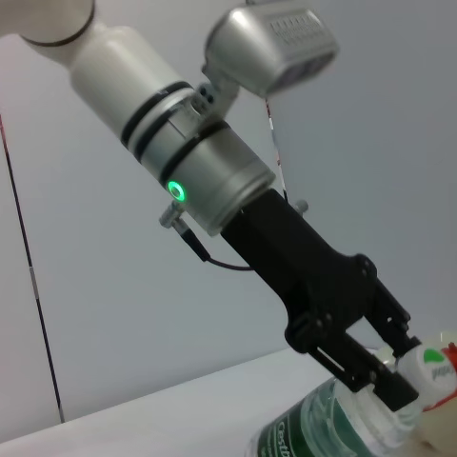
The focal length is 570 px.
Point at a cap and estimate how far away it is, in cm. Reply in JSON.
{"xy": [428, 370], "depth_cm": 36.3}
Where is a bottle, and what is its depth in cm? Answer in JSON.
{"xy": [378, 432], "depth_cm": 34.9}
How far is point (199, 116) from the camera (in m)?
0.350
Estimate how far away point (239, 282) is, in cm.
91.2
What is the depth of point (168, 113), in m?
0.348
